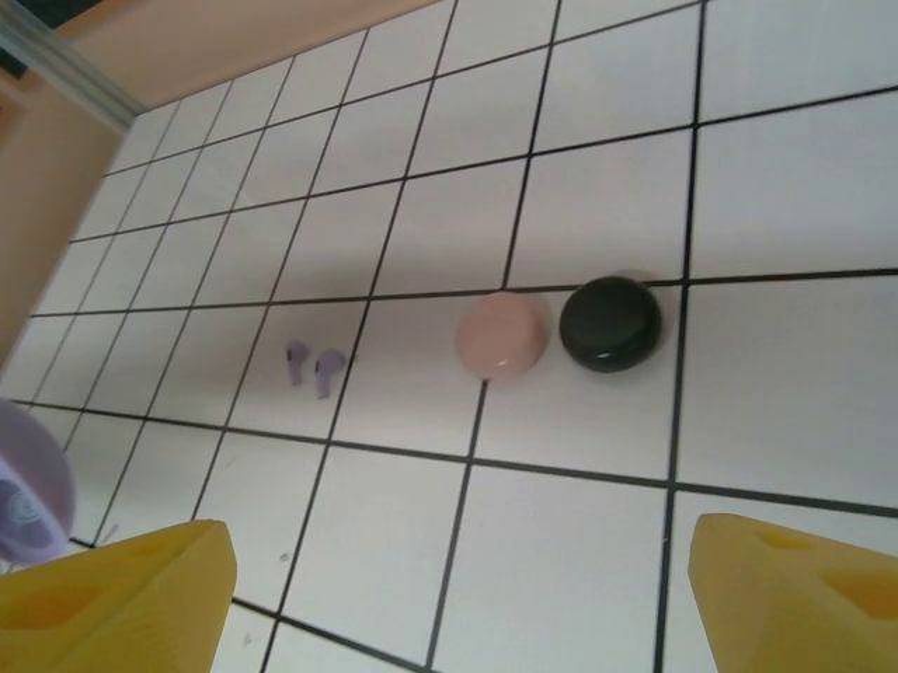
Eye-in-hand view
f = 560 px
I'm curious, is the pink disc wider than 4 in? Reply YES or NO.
NO
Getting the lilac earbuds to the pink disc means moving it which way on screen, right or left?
Right
